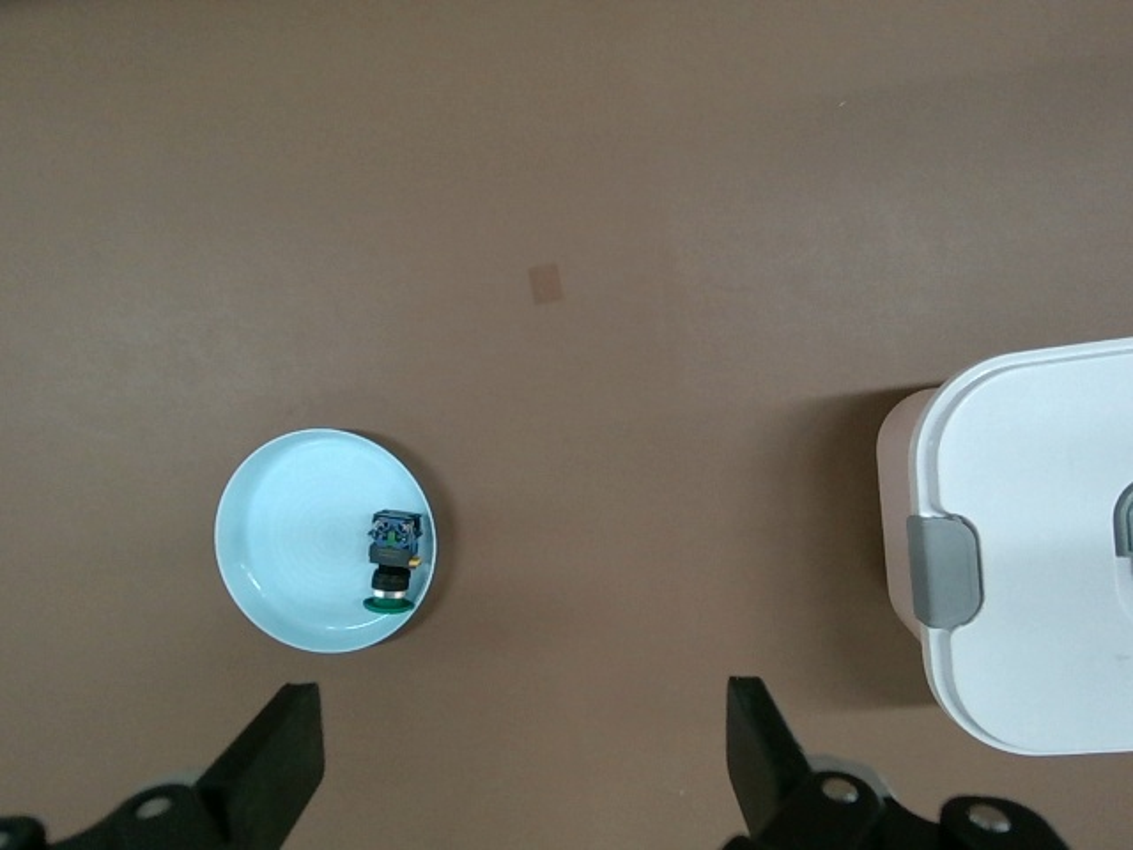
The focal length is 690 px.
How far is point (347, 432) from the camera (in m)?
0.544
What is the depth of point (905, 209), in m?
0.520
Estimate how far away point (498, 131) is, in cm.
53.6
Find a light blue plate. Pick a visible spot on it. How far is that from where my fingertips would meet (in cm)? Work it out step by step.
Where the fingertips would meet: pixel (529, 692), depth ≈ 16.4 cm
Light blue plate: pixel (296, 509), depth ≈ 56.9 cm
Forward = object depth − fingertip depth = 56.9 − 16.4 = 40.5 cm
Right of the fingertips ≈ -21.9 cm
Down from the fingertips ≈ 0.1 cm
Total distance = √(forward² + right² + down²) = √(40.5² + (-21.9)² + 0.1²) = 46.0 cm
